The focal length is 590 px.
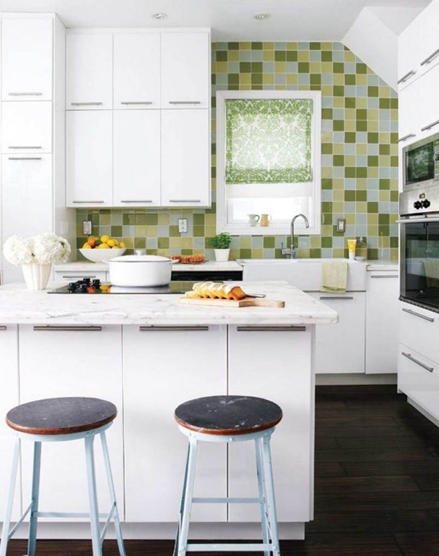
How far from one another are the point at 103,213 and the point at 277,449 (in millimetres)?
3264

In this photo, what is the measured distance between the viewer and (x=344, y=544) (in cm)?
219

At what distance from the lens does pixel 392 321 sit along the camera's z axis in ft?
14.3

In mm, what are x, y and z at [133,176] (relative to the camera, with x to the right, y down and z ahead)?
(-665, -784, 4562)

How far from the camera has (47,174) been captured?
14.3ft

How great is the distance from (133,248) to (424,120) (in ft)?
8.39

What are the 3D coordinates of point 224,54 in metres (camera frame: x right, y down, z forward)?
(0.04, -1.87, 4.91)

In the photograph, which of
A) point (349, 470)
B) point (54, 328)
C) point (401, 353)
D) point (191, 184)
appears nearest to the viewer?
point (54, 328)

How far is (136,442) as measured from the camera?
214 cm

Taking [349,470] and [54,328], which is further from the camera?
[349,470]

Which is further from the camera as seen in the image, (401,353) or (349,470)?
(401,353)

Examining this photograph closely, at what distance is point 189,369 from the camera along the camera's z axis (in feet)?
6.98

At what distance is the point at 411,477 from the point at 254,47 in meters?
3.64

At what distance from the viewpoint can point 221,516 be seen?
2.16 m

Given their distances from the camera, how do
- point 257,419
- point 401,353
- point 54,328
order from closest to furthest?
point 257,419, point 54,328, point 401,353

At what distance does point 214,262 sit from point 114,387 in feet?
8.77

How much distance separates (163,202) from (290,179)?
1145 mm

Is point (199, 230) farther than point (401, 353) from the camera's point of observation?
Yes

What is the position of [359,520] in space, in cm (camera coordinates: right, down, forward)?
(56, 97, 237)

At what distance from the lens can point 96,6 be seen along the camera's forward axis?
414cm

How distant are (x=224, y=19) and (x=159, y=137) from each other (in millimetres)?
992

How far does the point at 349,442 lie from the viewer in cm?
321

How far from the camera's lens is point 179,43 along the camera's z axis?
4.49 m
